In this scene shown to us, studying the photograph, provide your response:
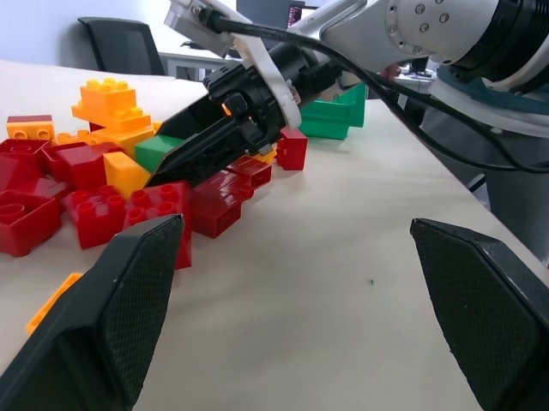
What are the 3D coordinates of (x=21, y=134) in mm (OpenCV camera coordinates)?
(-207, -59, 272)

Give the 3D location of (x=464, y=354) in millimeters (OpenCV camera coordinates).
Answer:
(43, 33, 75)

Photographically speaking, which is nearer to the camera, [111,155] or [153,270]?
[153,270]

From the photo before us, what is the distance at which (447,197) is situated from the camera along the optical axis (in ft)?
1.066

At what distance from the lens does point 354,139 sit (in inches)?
17.62

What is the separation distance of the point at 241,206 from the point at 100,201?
0.098 m

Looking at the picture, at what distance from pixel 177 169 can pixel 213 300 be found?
8.5 centimetres

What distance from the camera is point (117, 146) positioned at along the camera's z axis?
0.823 feet

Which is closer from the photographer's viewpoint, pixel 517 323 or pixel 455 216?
pixel 517 323

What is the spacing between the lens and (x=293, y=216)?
0.852ft

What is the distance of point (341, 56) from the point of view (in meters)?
0.195

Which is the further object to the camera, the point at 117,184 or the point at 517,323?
the point at 117,184

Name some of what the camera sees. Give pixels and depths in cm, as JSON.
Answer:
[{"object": "green block", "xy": [158, 152], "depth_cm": 23.1}]

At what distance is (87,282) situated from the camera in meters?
0.063

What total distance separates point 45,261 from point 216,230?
0.322 ft

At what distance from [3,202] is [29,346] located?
0.619 feet

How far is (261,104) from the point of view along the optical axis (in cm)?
20.0

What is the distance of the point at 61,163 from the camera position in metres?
0.231
